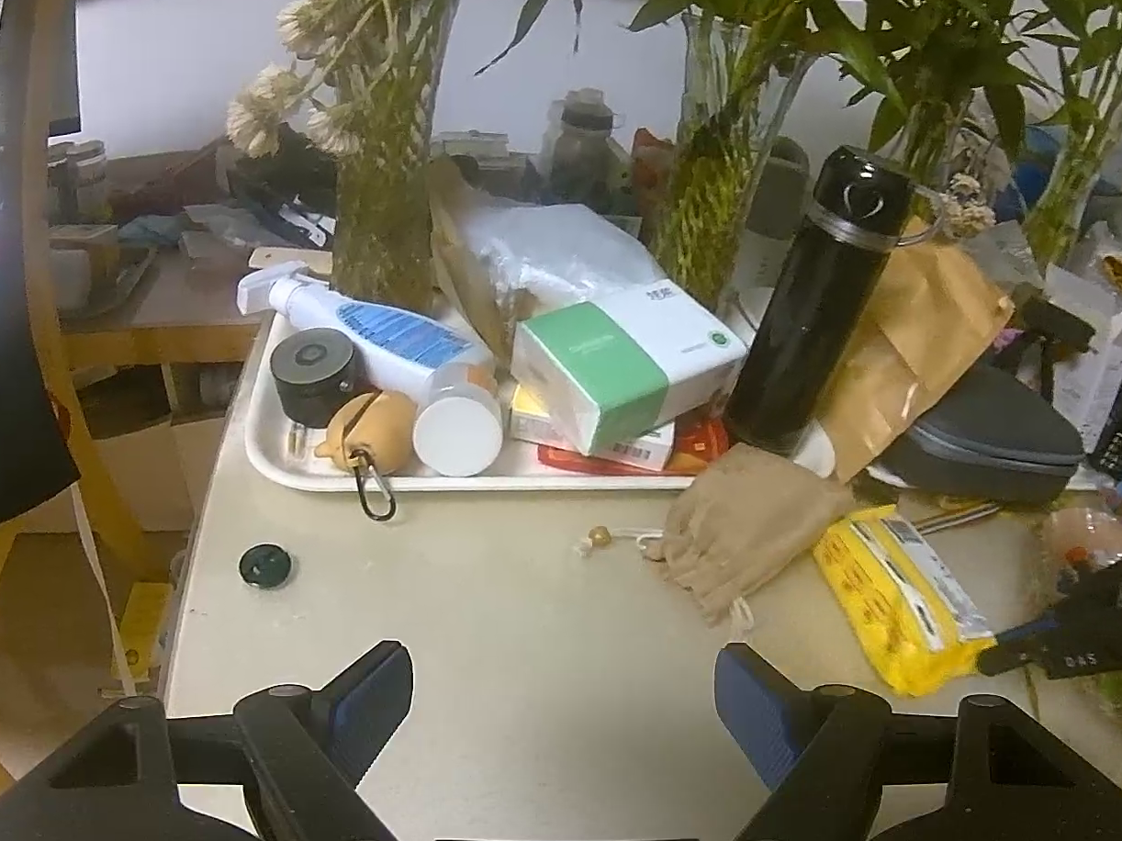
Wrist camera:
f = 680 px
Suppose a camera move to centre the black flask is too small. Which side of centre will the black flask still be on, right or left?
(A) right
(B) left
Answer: A
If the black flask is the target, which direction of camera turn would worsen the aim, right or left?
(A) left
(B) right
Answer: A
